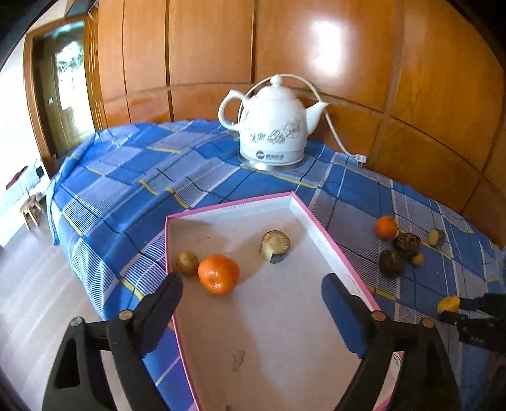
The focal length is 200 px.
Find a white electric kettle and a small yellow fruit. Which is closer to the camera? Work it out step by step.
White electric kettle: pixel (274, 126), depth ≈ 33.7 cm
Small yellow fruit: pixel (187, 263), depth ≈ 20.2 cm
Comparison: 20.2 < 33.7
Answer: small yellow fruit
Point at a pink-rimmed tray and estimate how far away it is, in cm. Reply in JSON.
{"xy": [262, 346], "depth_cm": 16.0}
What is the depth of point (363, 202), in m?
0.33
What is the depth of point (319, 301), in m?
0.19
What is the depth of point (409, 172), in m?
0.41
